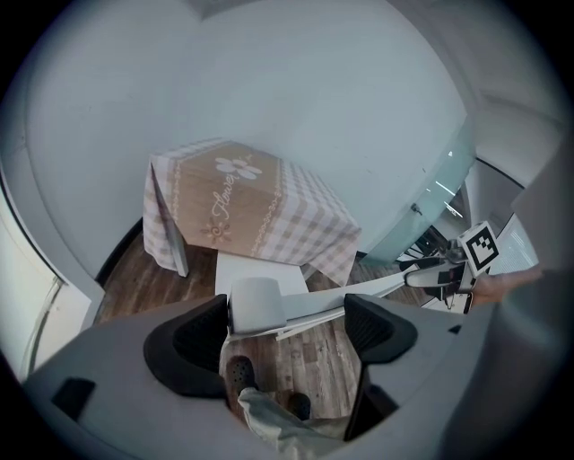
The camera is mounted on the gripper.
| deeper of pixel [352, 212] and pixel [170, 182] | Pixel [352, 212] |
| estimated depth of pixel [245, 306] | 67 mm |
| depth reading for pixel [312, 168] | 990 mm |
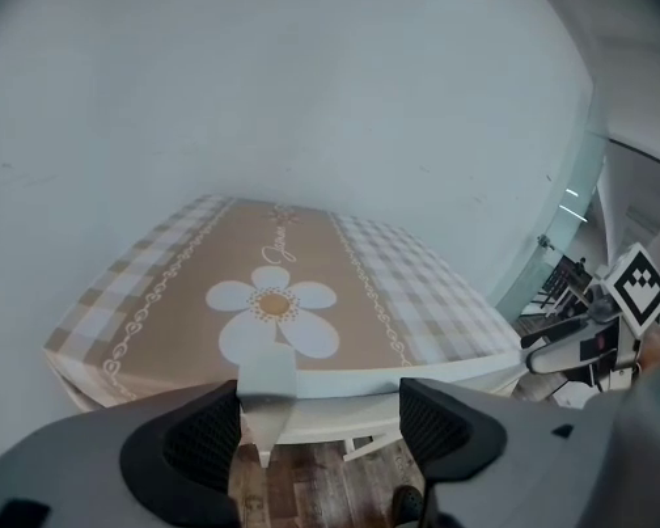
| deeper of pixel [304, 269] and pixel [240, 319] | Pixel [304, 269] |
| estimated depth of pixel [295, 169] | 655 mm |
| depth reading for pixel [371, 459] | 600 mm |
